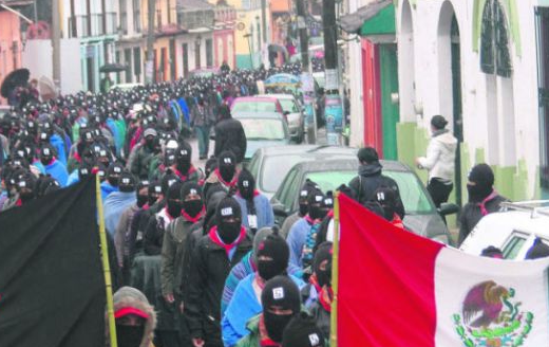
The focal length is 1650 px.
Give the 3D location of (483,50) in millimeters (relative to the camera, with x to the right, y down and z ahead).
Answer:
(2728, -1609, 21600)

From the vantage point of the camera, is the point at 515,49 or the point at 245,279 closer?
the point at 245,279

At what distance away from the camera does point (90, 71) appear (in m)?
77.9

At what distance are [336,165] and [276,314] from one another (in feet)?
30.5

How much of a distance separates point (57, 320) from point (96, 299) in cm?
22

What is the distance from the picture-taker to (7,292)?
7666mm

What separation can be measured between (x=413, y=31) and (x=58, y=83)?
2907 centimetres

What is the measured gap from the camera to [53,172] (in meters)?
19.4

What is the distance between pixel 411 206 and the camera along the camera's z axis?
1631 cm

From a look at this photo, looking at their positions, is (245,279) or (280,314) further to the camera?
(245,279)

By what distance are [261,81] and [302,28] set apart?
1844 cm

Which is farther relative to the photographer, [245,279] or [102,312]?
[245,279]

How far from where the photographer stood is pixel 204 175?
779 inches

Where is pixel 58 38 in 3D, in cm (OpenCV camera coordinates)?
(-738, -460, 5632)

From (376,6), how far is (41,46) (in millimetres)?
34380

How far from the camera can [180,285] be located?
12.5 metres

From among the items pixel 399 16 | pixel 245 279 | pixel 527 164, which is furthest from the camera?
pixel 399 16

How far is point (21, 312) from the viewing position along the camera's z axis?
7.64 m

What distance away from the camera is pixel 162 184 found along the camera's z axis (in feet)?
47.8

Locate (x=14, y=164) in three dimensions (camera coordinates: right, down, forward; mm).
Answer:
(-2959, -102, 18722)

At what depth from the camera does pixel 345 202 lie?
24.9 ft

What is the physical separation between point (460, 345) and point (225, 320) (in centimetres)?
216

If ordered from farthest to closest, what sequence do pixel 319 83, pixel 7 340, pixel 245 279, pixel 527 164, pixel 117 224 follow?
1. pixel 319 83
2. pixel 527 164
3. pixel 117 224
4. pixel 245 279
5. pixel 7 340
